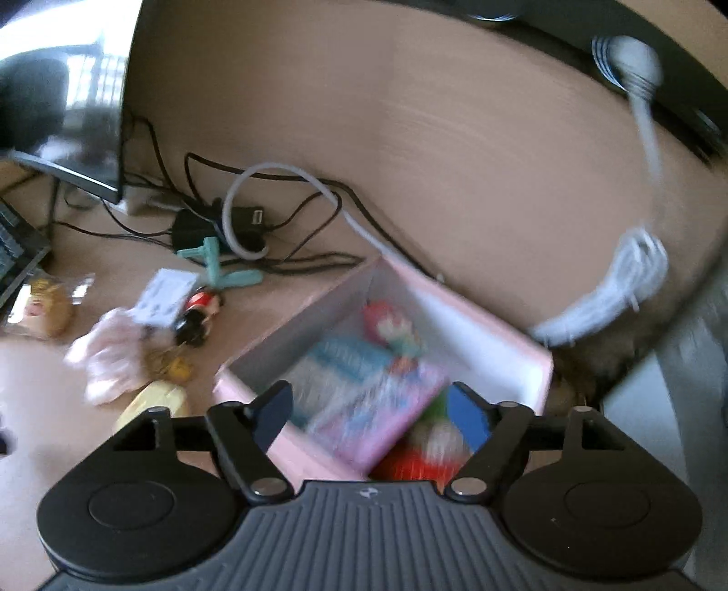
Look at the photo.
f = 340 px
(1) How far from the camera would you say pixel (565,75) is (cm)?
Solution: 19.7 centimetres, roughly.
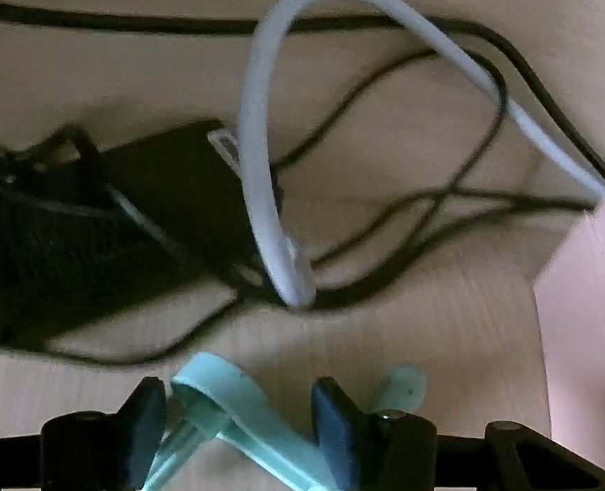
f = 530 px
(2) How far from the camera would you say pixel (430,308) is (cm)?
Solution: 21.2 centimetres, roughly.
